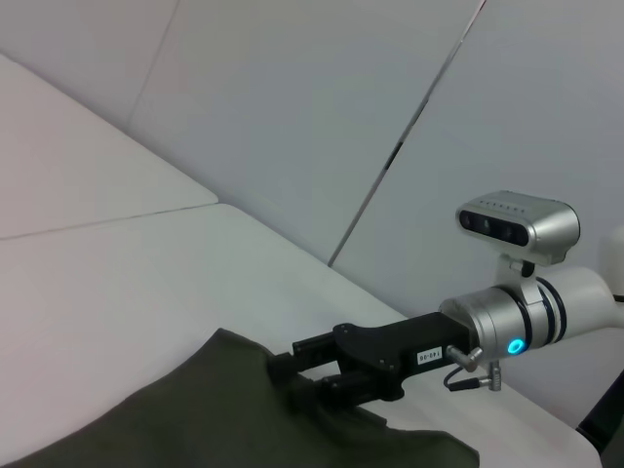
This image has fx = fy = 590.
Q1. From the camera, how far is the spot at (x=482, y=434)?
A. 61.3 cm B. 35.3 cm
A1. A

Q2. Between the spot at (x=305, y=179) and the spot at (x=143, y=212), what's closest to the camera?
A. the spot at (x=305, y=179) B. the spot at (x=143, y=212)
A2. B

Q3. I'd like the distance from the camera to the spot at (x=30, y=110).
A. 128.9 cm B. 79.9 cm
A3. B

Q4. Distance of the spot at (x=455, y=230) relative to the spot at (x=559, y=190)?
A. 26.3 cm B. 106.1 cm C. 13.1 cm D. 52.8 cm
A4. C

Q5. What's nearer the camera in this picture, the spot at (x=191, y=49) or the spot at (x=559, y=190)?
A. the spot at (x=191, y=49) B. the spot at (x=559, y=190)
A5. B

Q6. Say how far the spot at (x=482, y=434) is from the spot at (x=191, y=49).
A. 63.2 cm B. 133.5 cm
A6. A

